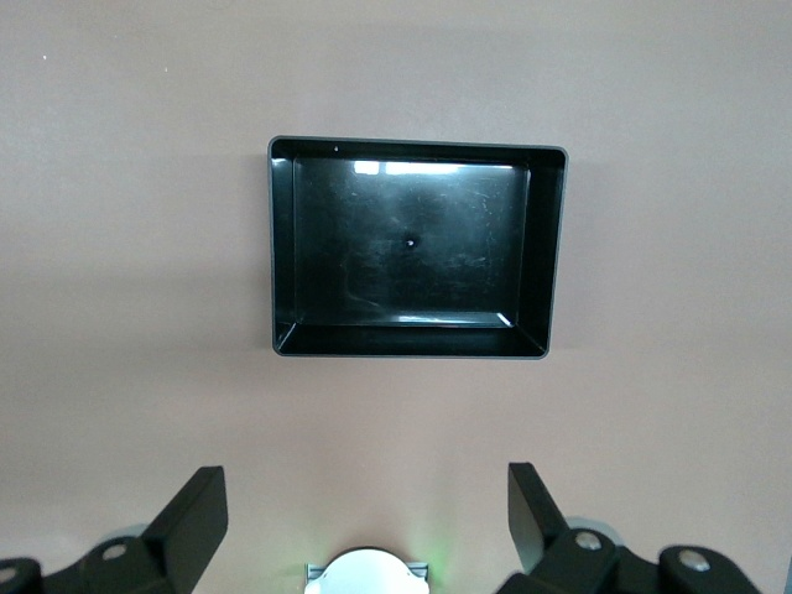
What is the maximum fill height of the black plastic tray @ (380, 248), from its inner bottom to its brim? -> about 3.7 inches
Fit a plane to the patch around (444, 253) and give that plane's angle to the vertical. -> about 89°
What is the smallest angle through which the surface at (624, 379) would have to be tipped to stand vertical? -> about 90°
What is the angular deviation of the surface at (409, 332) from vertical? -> about 6°
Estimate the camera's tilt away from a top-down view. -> about 13°
